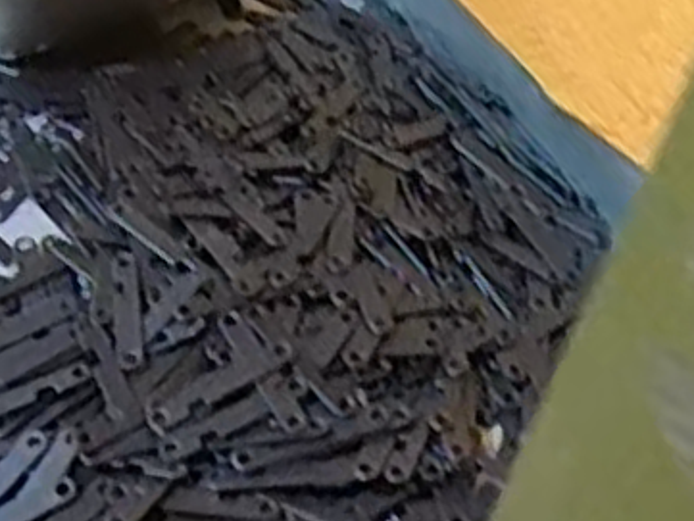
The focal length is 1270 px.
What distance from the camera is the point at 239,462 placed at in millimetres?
390

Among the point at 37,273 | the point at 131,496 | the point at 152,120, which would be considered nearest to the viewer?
the point at 131,496

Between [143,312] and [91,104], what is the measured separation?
0.124 m

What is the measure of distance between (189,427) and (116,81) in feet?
0.603

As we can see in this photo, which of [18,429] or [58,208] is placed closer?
[18,429]

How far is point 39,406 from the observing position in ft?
1.284

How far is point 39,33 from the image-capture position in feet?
1.696

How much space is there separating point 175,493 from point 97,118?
7.12 inches

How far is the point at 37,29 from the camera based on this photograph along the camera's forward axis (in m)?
0.515

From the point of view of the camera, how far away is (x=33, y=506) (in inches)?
14.53

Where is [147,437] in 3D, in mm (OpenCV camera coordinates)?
(-61, 54, 388)

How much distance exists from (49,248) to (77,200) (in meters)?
0.024

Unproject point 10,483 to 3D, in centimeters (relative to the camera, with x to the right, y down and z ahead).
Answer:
(-10.0, 6.7, 37.4)

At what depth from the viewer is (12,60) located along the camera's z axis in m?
0.521

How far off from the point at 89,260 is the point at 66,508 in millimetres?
101

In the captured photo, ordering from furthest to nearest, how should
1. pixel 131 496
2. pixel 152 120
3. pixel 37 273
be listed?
pixel 152 120
pixel 37 273
pixel 131 496

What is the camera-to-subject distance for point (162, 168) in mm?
467

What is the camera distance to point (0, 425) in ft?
1.267

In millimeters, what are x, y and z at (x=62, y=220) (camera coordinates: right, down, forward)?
(-104, -15, 458)

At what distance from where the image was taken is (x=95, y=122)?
19.60 inches

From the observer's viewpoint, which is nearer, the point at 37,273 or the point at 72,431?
the point at 72,431

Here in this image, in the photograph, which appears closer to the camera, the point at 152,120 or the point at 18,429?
the point at 18,429
